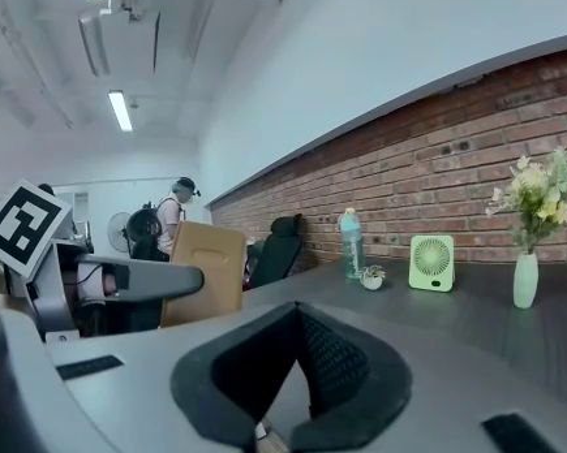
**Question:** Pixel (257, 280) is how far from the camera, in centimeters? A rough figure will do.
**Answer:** 143

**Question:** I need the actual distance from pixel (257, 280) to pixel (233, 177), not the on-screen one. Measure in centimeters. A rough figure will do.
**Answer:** 136

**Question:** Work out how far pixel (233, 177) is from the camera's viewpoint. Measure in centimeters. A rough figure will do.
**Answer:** 229

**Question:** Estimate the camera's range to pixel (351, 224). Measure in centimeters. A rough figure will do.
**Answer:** 71

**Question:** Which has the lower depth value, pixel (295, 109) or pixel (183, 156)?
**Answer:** pixel (295, 109)

